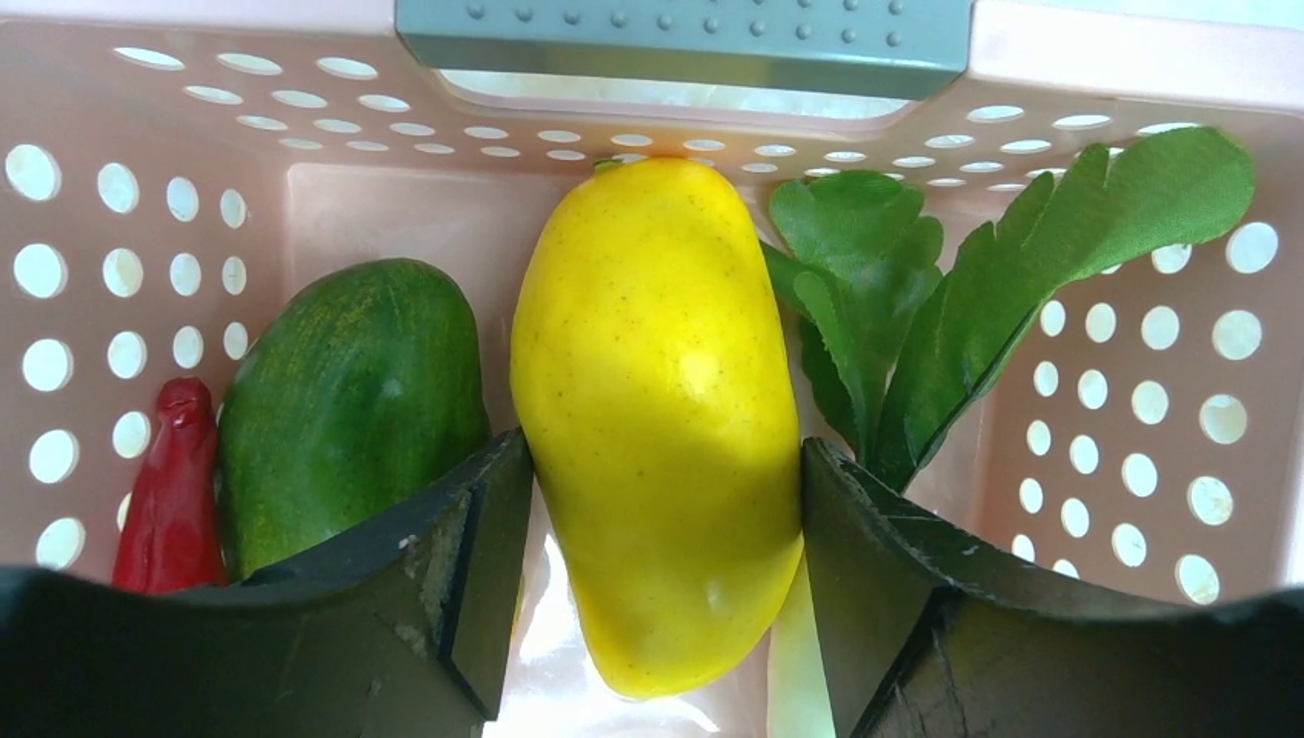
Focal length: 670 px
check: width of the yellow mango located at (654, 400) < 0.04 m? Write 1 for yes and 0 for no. 0
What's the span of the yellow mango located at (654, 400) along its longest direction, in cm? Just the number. 11.1
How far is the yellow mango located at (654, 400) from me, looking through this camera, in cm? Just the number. 12.2
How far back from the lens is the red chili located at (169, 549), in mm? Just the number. 119
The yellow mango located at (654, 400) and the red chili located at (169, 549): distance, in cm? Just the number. 9.2
